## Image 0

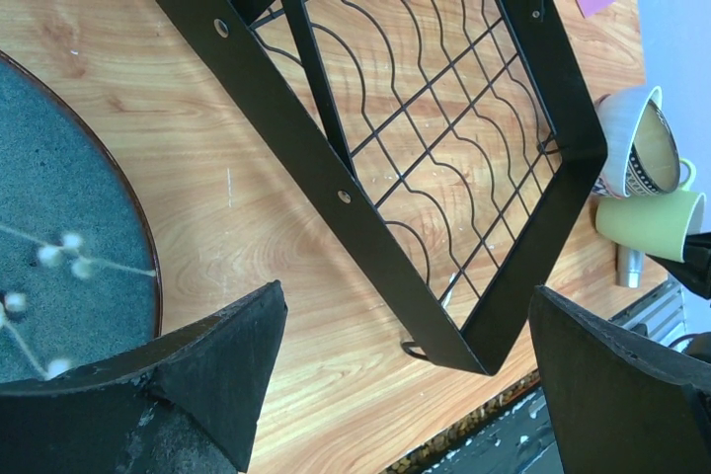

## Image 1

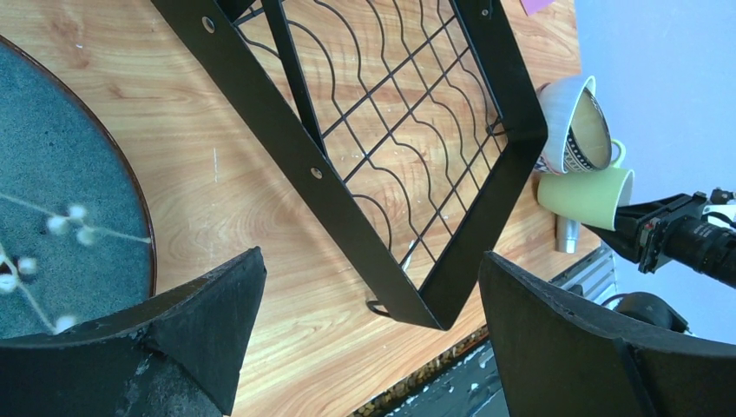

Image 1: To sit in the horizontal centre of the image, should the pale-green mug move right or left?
left
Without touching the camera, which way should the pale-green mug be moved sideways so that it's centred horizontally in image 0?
left
